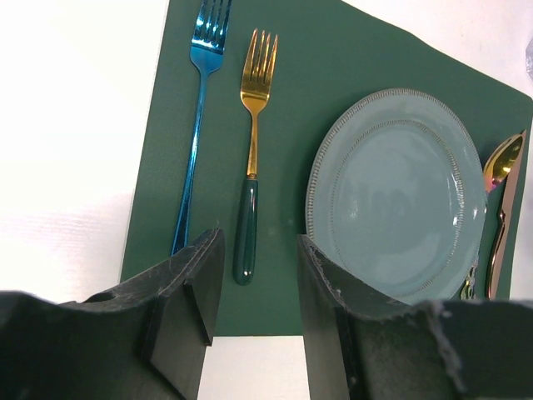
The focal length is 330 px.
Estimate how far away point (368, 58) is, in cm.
30.1
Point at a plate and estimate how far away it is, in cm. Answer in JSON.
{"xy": [395, 203], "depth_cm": 31.2}
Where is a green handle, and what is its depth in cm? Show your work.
Location: (246, 228)
Opposite edges: (242, 284), (251, 179)
Span in the image = √((251 - 242)² + (284 - 179)²) = 105 px
True span ≈ 8.2 cm
Depth = focal length · true span / span in the image = 330 · 8.2 / 105 = 25.8 cm
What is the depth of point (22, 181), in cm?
19.8
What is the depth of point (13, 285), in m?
0.198
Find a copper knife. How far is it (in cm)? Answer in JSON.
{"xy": [505, 208], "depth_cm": 38.9}
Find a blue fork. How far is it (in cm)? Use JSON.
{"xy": [208, 41], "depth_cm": 23.5}
